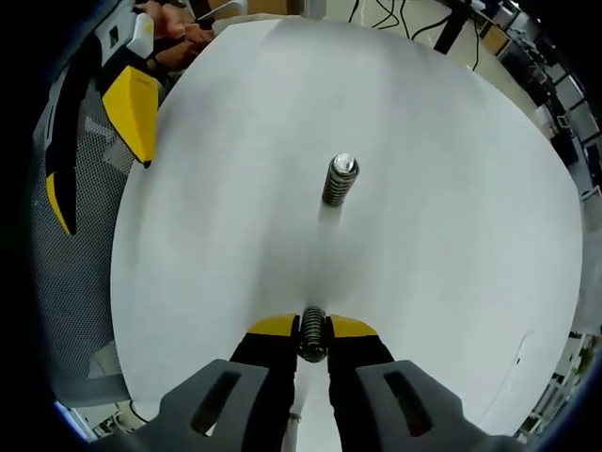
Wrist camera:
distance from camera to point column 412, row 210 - 15 cm
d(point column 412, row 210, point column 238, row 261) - 14 cm
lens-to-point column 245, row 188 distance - 15 cm
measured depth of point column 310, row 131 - 16 cm
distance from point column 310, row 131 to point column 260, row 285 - 13 cm
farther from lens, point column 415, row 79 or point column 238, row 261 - Point column 415, row 79
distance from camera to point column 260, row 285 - 14 cm
